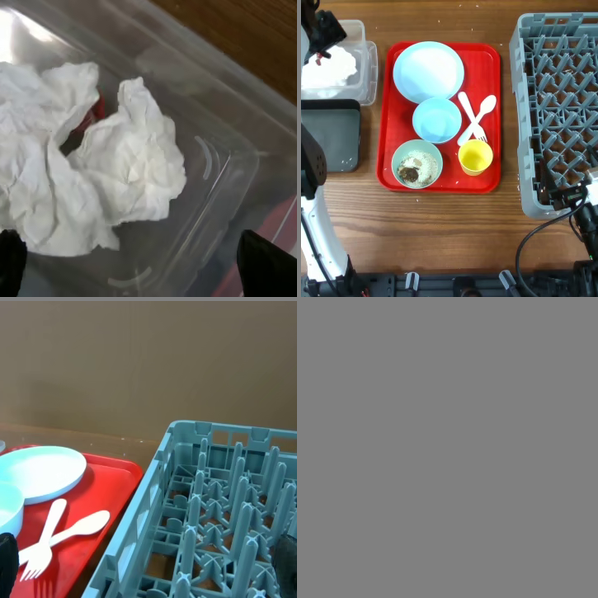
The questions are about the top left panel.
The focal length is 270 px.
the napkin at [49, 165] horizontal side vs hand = left
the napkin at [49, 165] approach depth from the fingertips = 10 cm
